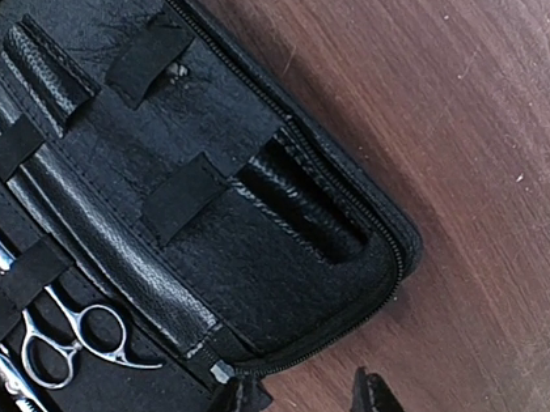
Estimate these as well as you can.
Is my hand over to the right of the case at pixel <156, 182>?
yes
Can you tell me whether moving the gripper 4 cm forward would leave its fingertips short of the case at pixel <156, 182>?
yes
